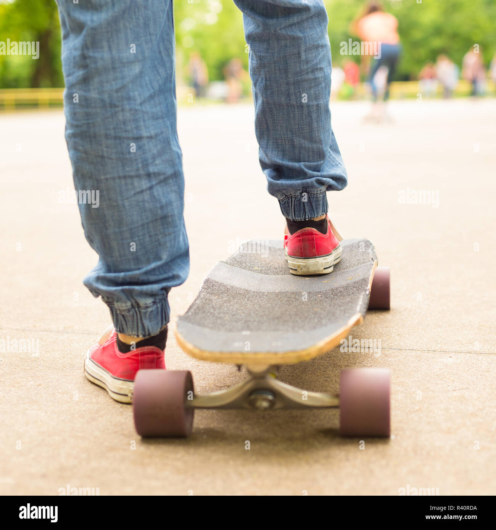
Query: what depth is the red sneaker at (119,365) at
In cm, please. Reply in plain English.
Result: It's about 116.3 centimetres away.
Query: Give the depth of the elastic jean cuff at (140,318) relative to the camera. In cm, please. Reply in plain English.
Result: Roughly 111.0 centimetres.
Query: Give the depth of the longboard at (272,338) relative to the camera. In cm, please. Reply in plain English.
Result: Roughly 105.3 centimetres from the viewpoint.
